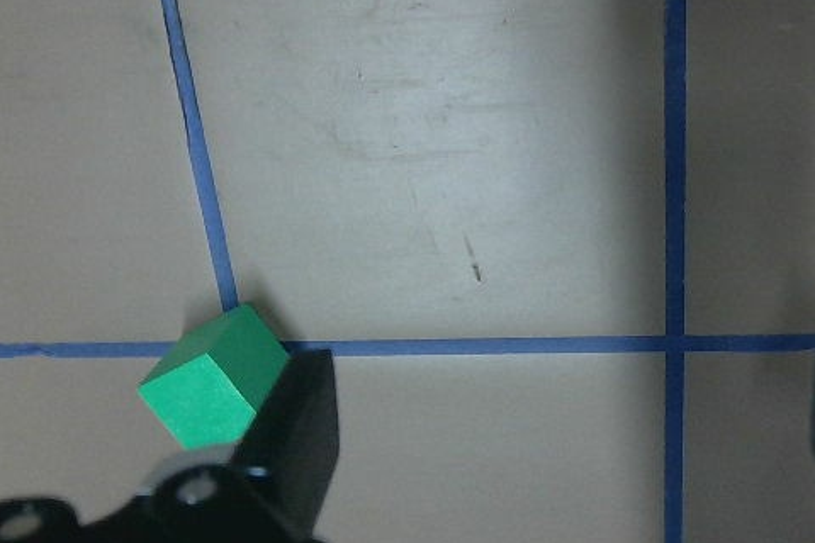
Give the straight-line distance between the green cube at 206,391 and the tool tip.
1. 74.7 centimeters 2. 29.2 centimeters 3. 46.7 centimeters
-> 2
